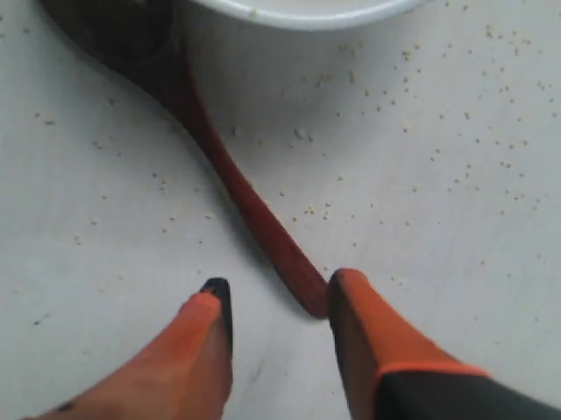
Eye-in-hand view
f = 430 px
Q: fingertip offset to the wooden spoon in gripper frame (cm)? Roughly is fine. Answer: 5 left, 7 up, 5 forward
